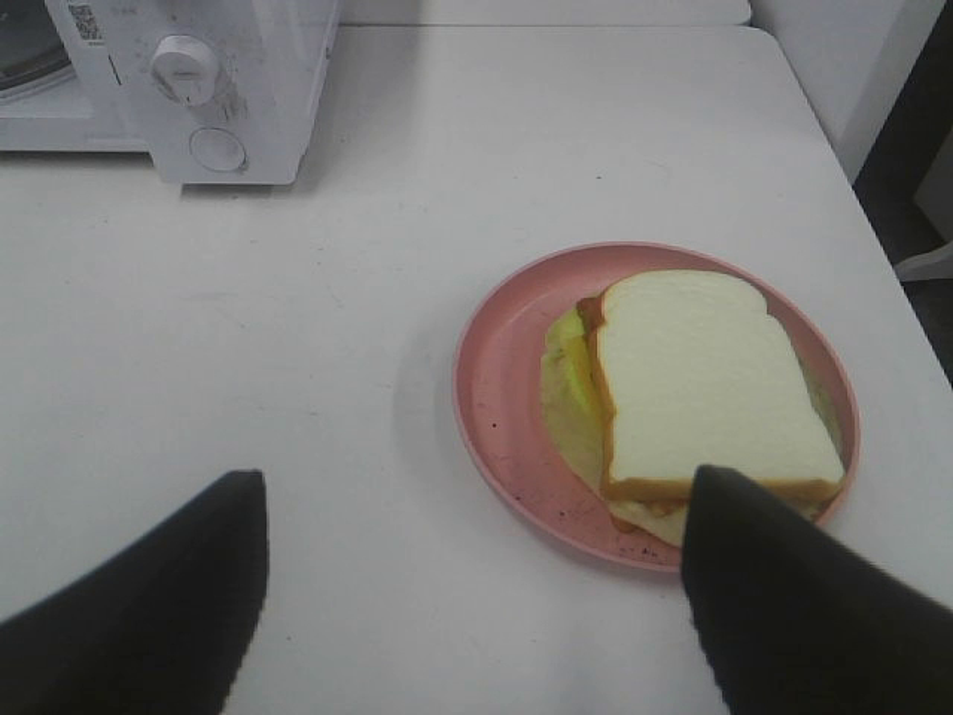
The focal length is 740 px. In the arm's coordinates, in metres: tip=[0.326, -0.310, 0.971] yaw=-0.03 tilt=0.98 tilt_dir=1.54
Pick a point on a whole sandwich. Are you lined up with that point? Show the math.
Whole sandwich: pixel (699, 392)
Going straight down, the gripper lands: below the picture
Error right in the picture ~ 0.112 m
Error up in the picture ~ 0.134 m
Picture right, in the arm's axes = (cos(yaw), sin(yaw)) = (cos(-0.03), sin(-0.03)) = (1.000, -0.030)
Picture up, in the arm's axes = (-sin(yaw), cos(yaw)) = (0.030, 1.000)
Move = error right * picture right + error up * picture up = 0.112 * (1.000, -0.030) + 0.134 * (0.030, 1.000) = (0.116, 0.131) m
Goal = tip + move = (0.326, -0.310) + (0.116, 0.131) = (0.442, -0.179) m
Distance to move = sqrt(0.116**2 + 0.131**2) = 0.175 m
Lined up (within 0.02 m)? 0.175 >= 0.02, so no
